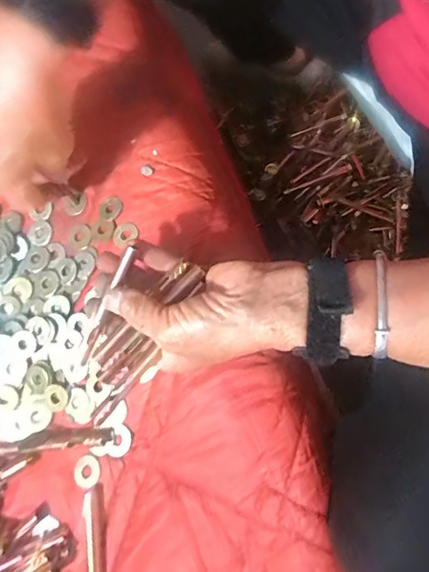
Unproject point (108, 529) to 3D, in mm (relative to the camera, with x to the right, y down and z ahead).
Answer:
(-69, 166, 410)

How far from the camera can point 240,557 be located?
1.247ft

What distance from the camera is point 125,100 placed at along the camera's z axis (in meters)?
0.429

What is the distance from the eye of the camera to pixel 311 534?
1.161 feet

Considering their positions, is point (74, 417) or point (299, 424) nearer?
point (299, 424)

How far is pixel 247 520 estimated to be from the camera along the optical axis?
1.234ft

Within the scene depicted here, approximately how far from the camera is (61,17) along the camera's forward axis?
25.8 centimetres

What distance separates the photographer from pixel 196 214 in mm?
390

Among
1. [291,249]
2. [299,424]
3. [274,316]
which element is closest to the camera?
[274,316]

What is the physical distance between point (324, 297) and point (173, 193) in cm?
17.6

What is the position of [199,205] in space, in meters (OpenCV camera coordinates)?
(-0.011, -0.073, 0.390)

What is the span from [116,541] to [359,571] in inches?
7.14

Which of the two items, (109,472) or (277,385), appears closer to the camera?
(277,385)

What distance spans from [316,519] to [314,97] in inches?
25.70

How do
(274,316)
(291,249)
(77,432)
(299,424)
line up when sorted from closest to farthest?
(274,316) < (299,424) < (77,432) < (291,249)

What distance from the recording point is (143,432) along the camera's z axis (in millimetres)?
406

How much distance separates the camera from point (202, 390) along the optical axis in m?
0.384

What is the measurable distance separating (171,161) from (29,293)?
0.161 metres

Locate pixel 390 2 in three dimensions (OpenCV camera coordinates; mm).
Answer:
(142, -231, 304)

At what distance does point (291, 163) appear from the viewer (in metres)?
0.641

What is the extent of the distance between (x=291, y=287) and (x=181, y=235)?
129mm

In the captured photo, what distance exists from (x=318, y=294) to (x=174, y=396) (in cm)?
16.0
